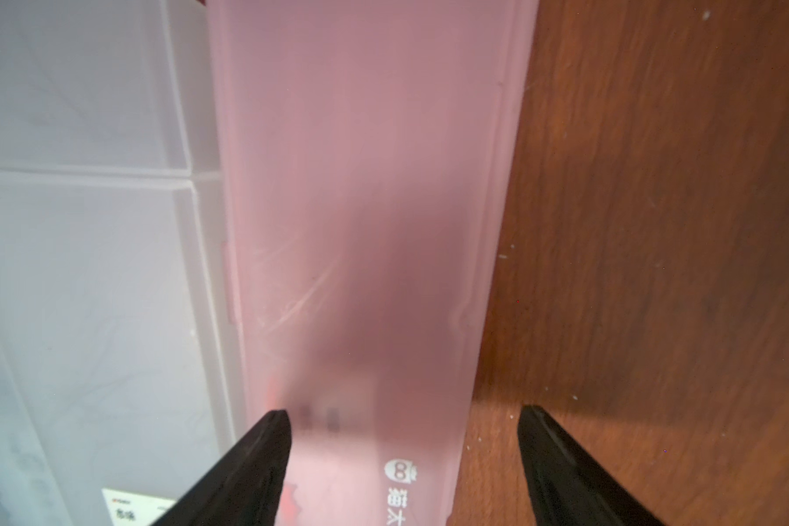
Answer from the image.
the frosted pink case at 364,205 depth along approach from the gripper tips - 2 cm.
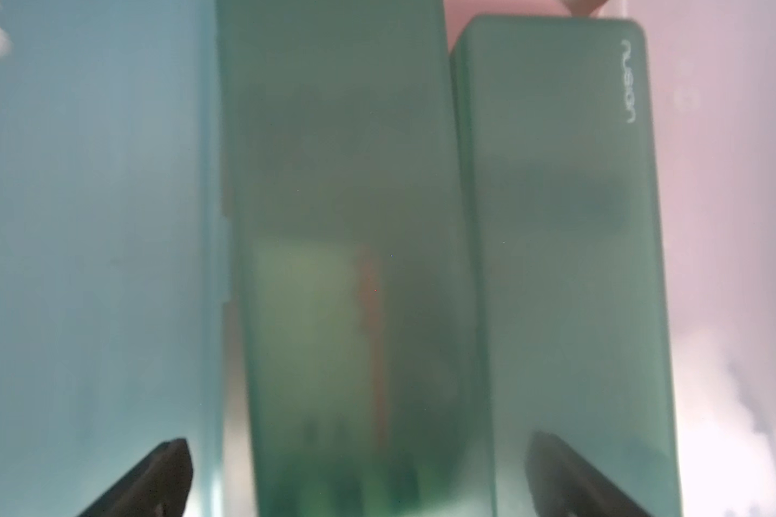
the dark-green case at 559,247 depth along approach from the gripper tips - 4 cm.
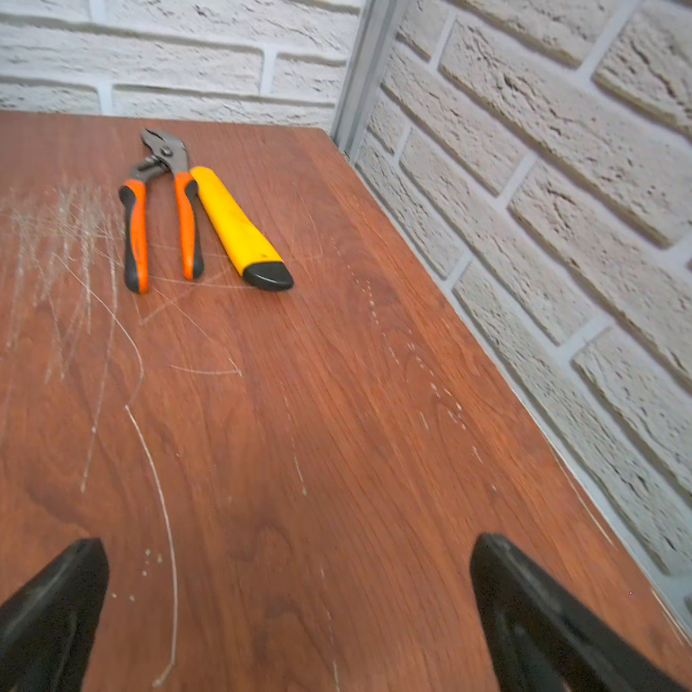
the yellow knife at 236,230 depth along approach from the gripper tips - 24 cm.
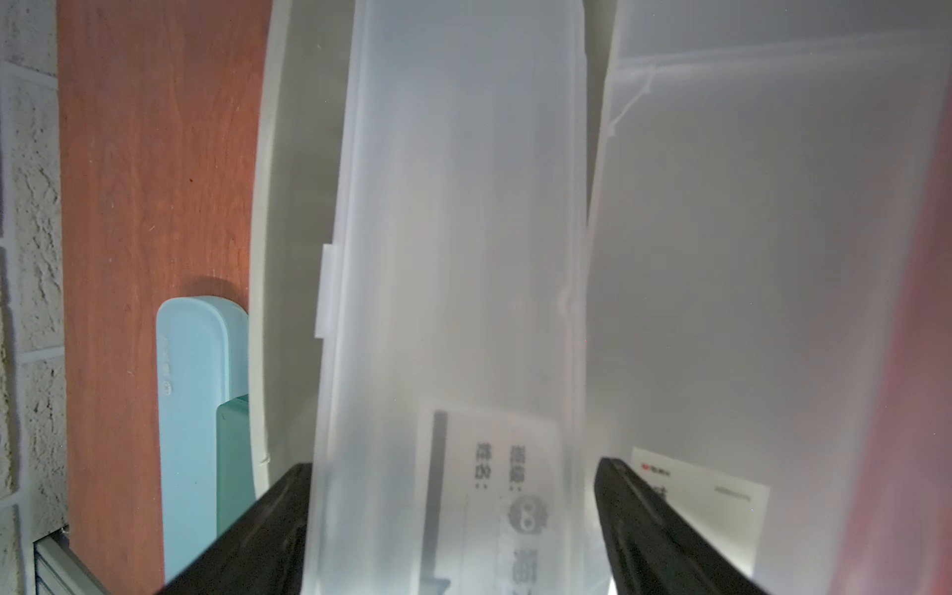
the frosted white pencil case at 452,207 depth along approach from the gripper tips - 3 cm.
